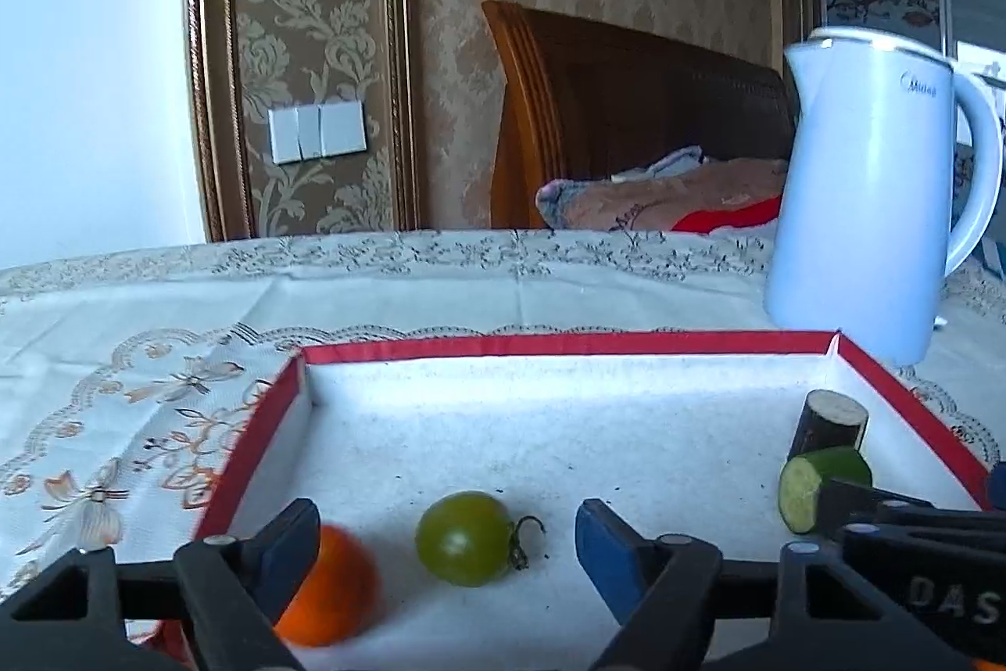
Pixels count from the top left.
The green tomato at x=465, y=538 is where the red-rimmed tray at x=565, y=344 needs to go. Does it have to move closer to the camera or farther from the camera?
closer
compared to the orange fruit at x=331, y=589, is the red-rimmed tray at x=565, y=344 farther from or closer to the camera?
farther
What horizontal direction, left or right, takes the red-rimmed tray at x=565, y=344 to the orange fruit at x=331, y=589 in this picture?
left
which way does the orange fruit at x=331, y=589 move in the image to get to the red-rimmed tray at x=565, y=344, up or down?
up
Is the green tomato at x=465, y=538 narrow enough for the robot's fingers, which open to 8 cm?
yes
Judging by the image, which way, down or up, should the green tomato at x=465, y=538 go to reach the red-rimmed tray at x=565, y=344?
up
